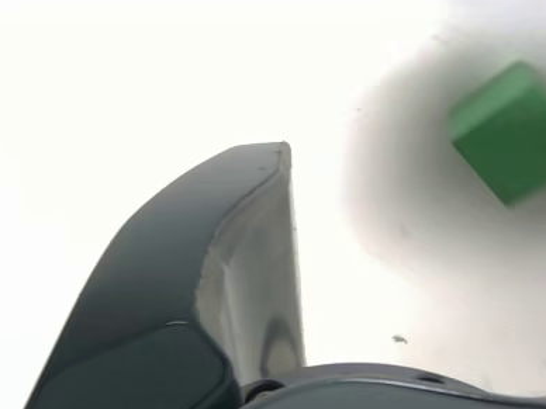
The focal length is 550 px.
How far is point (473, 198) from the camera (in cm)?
28.1
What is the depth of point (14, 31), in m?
0.296
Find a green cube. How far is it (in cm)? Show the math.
Pixel: (510, 131)
Endpoints: (481, 89), (545, 185)
Size in the image = √((545 - 481)² + (185 - 89)²) = 115 px
Physical size ≈ 5.1 cm
Distance = focal length × physical size / size in the image = 550 × 5.1 / 115 = 24.4 cm
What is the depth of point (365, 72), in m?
0.265
